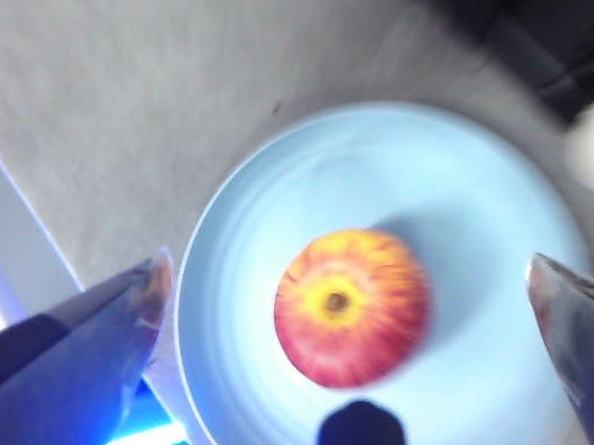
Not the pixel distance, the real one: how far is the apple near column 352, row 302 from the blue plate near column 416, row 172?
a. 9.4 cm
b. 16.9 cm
a.
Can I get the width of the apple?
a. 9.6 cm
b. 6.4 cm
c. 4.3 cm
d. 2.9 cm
b.
